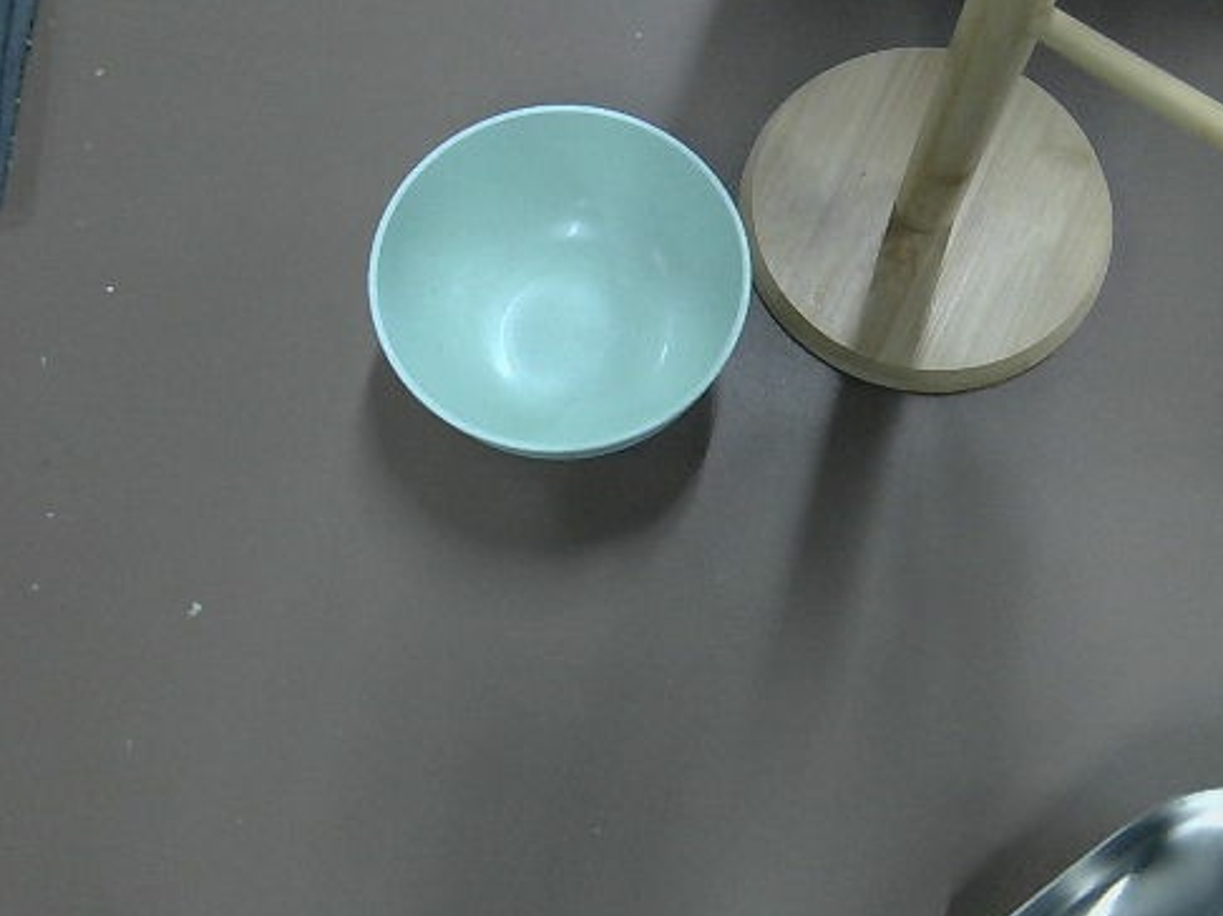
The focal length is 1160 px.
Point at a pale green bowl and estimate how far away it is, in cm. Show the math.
Pixel: (559, 278)
Edge pixels: (431, 407), (689, 149)
Apparent span = √((689 − 431)² + (407 − 149)²) = 365 px
Real span ≈ 13.1 cm
Depth = focal length × real span / apparent span = 1160 × 13.1 / 365 = 41.6 cm
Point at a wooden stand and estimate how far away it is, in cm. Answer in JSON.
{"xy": [924, 197], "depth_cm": 43.9}
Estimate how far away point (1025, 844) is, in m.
0.411
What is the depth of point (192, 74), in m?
0.491
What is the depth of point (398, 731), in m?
0.418
